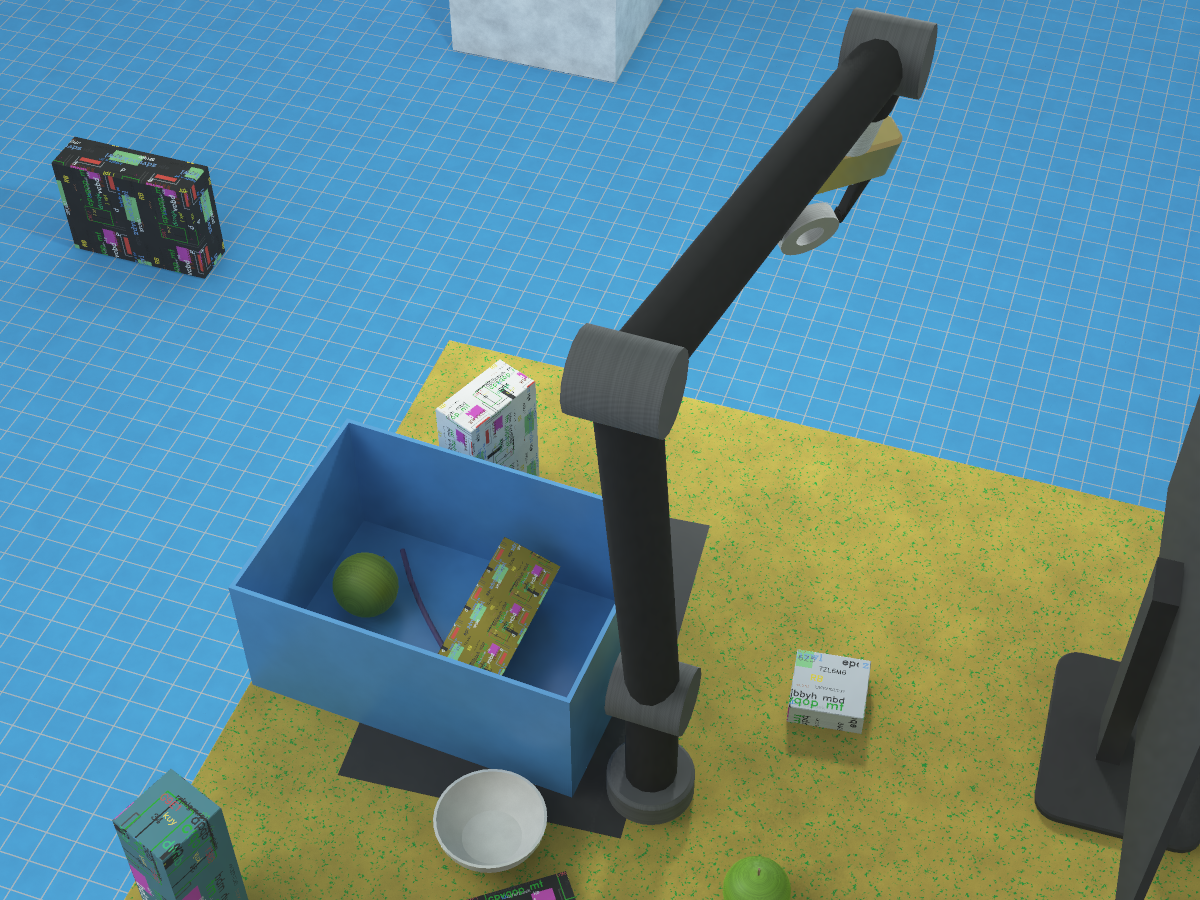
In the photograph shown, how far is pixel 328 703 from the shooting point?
1.931 meters

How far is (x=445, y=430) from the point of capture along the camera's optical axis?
6.695 ft

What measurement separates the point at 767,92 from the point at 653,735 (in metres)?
2.551

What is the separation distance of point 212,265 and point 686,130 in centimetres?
107.5

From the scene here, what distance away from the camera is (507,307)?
11.683 feet

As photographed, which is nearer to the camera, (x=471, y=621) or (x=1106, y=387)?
(x=471, y=621)

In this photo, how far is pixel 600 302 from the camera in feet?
11.712

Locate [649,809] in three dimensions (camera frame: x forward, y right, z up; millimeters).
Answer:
(1822, 50, -364)

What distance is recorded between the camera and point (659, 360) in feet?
4.206

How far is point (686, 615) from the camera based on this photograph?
2031 mm

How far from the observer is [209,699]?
115.09 inches

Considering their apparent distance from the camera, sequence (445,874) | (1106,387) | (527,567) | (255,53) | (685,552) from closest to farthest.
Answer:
(445,874) < (527,567) < (685,552) < (1106,387) < (255,53)

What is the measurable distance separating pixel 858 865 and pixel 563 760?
1.036 feet

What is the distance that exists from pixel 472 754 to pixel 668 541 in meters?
0.504

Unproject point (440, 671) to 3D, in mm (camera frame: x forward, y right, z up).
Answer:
(1796, -159, -221)

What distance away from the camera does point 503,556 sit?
77.27 inches

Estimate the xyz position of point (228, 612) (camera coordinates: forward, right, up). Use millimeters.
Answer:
(3045, -629, -275)

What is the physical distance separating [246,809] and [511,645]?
1.054 feet

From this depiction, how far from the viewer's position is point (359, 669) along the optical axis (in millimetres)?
1856

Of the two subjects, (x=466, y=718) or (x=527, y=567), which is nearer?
(x=466, y=718)

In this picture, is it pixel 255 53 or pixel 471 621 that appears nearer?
pixel 471 621

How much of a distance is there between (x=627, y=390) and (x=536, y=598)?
700 millimetres

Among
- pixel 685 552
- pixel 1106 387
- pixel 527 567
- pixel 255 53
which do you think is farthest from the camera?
pixel 255 53
